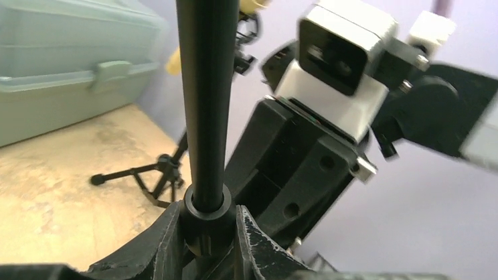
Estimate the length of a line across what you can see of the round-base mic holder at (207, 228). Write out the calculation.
Actual size ≈ 2.2 cm
Edge pixels: (180, 221), (235, 221)
Size in pixels = 235 − 180 = 55 px
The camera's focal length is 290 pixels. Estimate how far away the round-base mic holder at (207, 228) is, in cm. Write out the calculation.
Distance = focal length × actual size ÷ size in pixels = 290 × 2.2 ÷ 55 = 11.6 cm
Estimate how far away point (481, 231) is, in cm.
46.6
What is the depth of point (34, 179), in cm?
39.1
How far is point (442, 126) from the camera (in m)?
0.202
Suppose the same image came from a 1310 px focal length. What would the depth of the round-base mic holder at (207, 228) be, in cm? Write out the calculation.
Distance = focal length × actual size ÷ size in pixels = 1310 × 2.2 ÷ 55 = 52.4 cm
